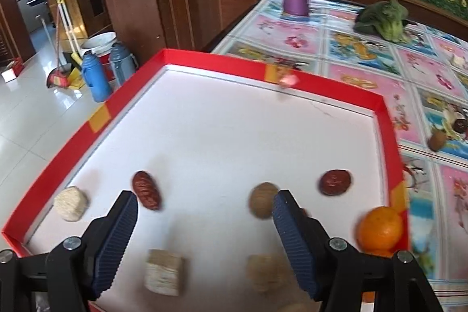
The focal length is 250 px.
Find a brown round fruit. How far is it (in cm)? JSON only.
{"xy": [261, 198], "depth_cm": 15.1}
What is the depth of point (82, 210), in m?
0.17
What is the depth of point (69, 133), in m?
1.46
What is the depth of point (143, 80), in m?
0.27
